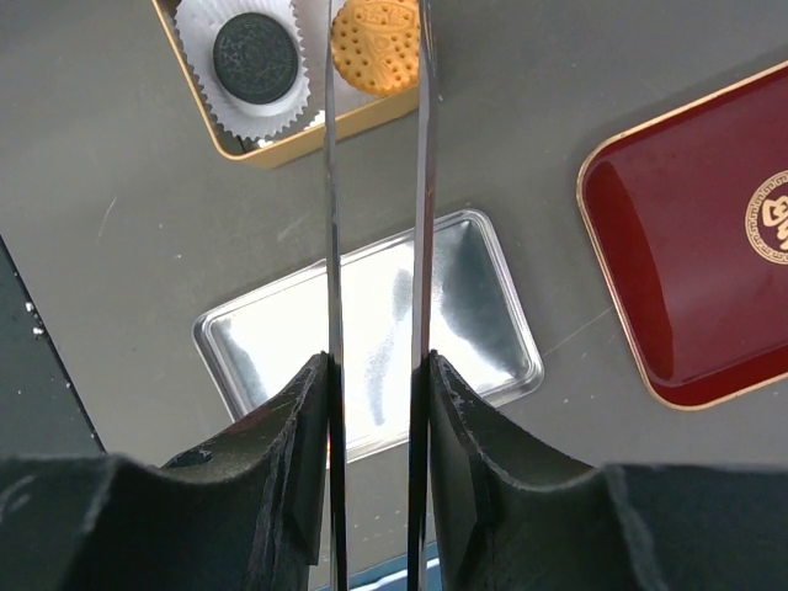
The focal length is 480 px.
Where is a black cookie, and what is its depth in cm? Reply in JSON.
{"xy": [256, 58], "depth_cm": 26.0}
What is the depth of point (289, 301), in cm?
30.0
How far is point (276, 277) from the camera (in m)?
0.30
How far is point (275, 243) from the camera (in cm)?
29.6
